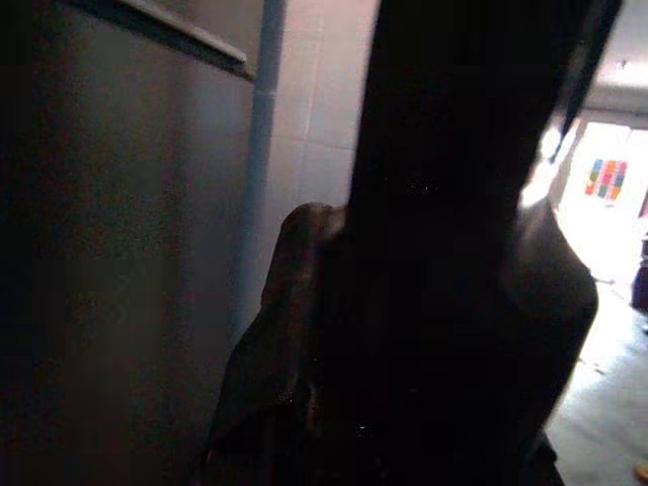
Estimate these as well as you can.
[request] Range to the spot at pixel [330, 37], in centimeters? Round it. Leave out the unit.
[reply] 90
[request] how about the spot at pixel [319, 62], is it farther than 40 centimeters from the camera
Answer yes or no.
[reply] yes
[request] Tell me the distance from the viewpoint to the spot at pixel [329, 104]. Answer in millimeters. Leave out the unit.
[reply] 918
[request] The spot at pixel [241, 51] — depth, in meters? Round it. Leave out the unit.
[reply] 0.84
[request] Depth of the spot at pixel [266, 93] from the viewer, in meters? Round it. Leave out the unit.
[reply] 0.94
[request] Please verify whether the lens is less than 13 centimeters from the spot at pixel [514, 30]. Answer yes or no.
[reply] yes
